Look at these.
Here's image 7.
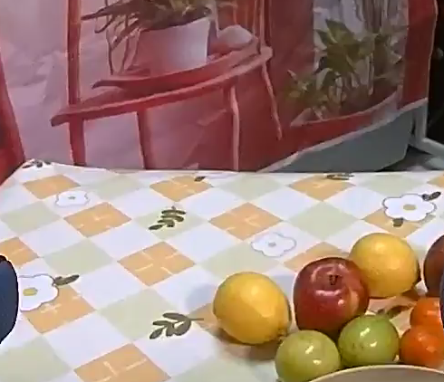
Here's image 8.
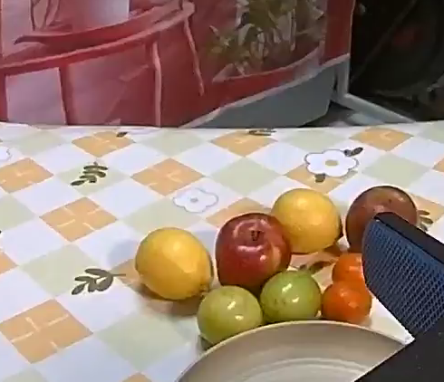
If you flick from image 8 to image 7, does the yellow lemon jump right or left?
right
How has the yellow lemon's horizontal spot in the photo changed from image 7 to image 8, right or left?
left
